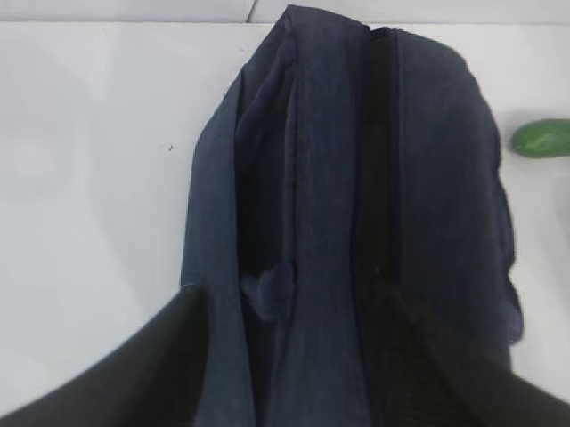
* **distance from fingertips to the cucumber @ (x=541, y=138) (cm):** 41.0
